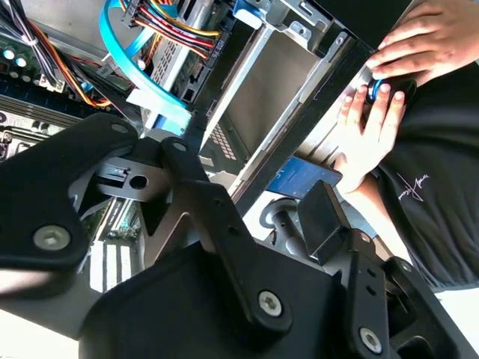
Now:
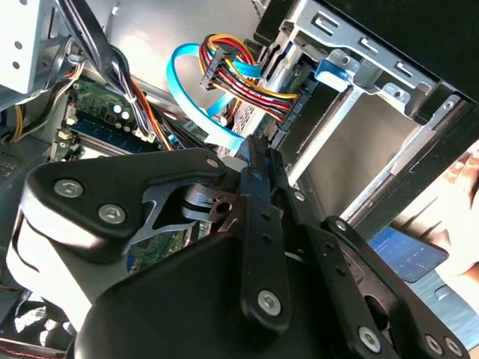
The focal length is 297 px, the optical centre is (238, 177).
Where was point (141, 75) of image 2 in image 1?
[34, 15]
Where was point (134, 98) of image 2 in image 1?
[34, 40]
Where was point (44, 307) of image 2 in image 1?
out of view
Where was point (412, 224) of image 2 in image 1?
[315, 153]
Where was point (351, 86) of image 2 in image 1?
[264, 24]
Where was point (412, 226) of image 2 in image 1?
[315, 154]
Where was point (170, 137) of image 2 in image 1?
[83, 85]
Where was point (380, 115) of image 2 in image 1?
[287, 53]
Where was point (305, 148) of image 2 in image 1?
[228, 84]
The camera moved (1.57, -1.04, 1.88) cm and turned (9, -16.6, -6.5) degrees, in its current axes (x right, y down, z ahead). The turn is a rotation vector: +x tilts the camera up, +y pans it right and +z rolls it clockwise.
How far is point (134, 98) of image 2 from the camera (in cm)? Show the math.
In image 1: (34, 40)
Lens distortion: small
Without the rotation = (34, 40) rotated by (-9, 16.6, 6.5) degrees = (160, 93)
Parallax in x = 160 - 134 = 26 px
Pixels from centre = 160 - 238 = -78 px
Depth = (focal length * move right - pixels from centre * move ahead) / parallax = (297 * 1.57 - (-78) * 1.88) / 26 = (466.29 - (-146.64)) / 26 = 612.93 / 26 = 23.6 cm
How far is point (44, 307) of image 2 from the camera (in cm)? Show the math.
In image 1: out of view, so can't triangulate
Depth ≈ 32.4 cm
